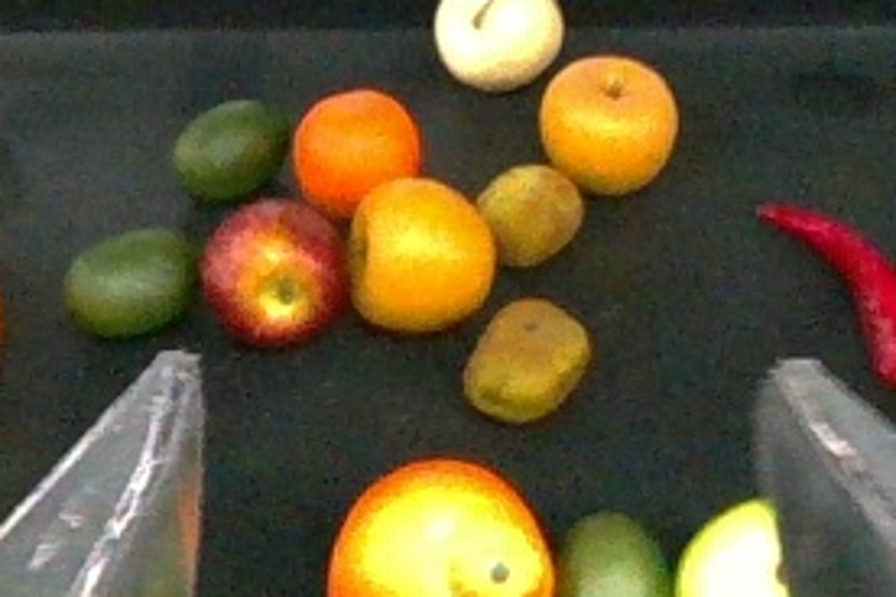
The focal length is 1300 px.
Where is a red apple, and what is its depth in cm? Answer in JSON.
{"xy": [274, 270], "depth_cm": 68.5}
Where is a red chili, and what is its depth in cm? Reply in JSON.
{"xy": [894, 319], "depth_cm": 69.0}
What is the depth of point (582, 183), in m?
0.807
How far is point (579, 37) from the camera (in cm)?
97.4
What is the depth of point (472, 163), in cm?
85.6
